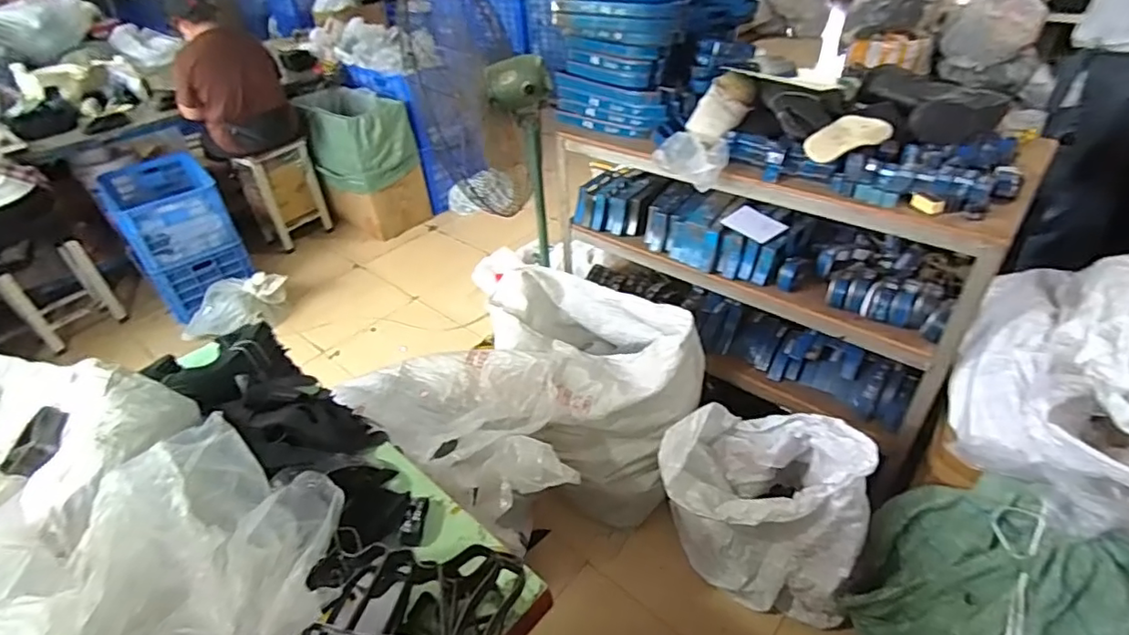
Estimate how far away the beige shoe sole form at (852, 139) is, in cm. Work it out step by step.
Edges: (804, 154), (890, 124)
True size ≈ 20.1 cm
Apparent size = √((890 - 804)² + (154 - 124)²) = 91 px
Focal length ≈ 570 px
Distance = focal length × true size / apparent size = 570 × 20.1 / 91 = 125.9 cm
